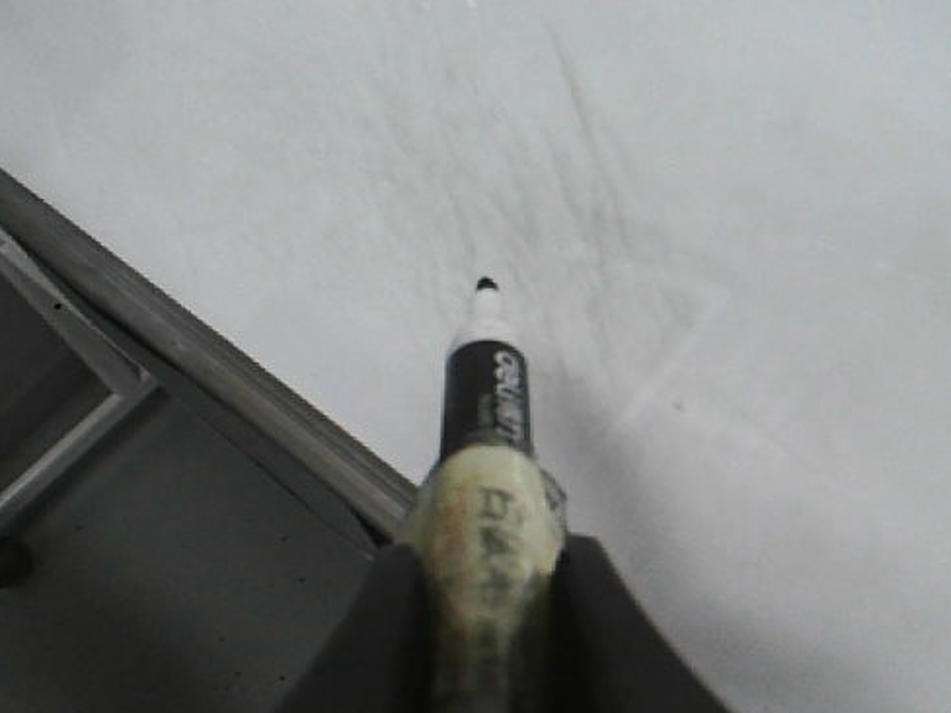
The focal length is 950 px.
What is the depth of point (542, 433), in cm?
25.5
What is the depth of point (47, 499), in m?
1.260
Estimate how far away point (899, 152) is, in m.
0.189
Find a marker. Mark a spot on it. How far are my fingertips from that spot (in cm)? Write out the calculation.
Where the fingertips would meet: at (490, 614), depth ≈ 11.7 cm
Marker: at (484, 530), depth ≈ 11.4 cm
Ahead = object depth − fingertip depth = 11.4 − 11.7 = -0.3 cm
Right of the fingertips ≈ -0.1 cm
Down from the fingertips ≈ -1.1 cm
Total distance = √(ahead² + right² + down²) = √((-0.3)² + (-0.1)² + (-1.1)²) = 1.1 cm
